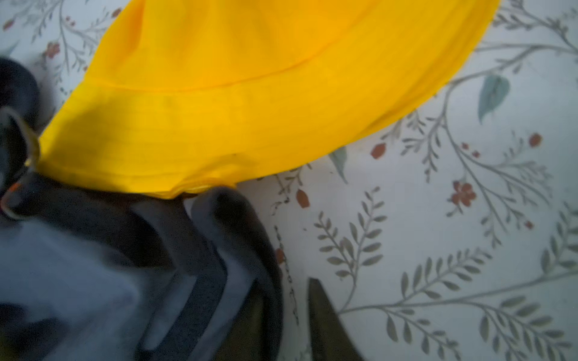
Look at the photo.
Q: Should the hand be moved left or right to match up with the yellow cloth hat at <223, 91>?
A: In the photo, the yellow cloth hat at <223, 91> is found to the left of the gripper.
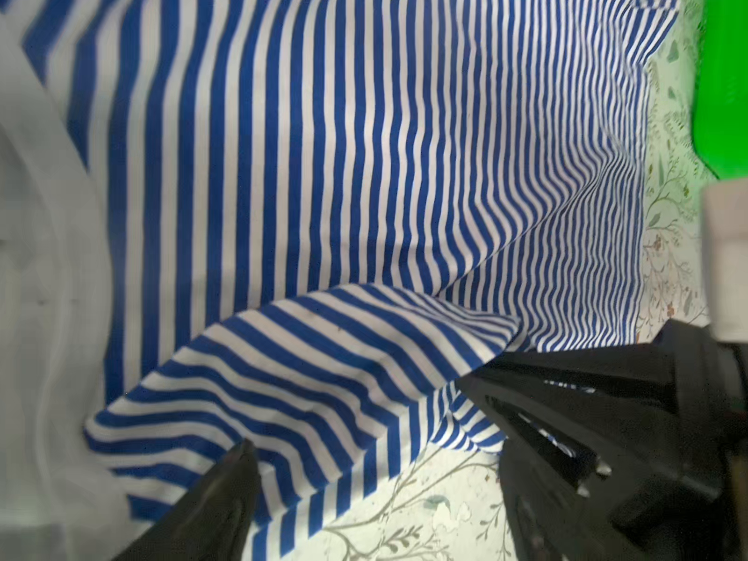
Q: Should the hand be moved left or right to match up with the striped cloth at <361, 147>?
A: In the photo, the striped cloth at <361, 147> is found to the left of the gripper.
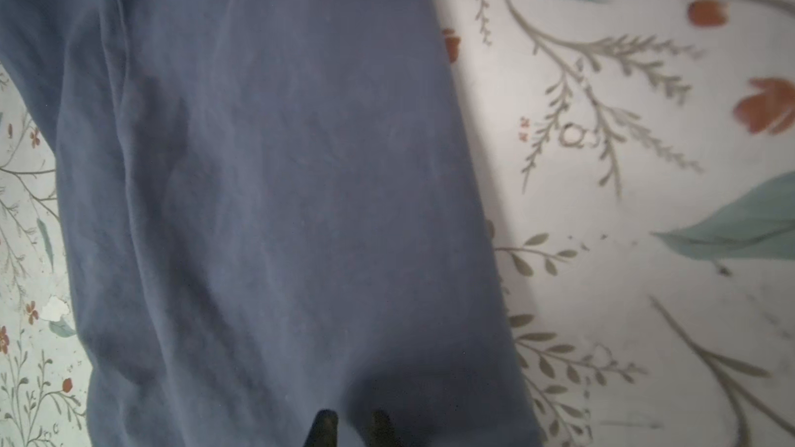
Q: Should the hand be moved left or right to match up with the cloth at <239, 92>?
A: In the photo, the cloth at <239, 92> is found to the left of the gripper.
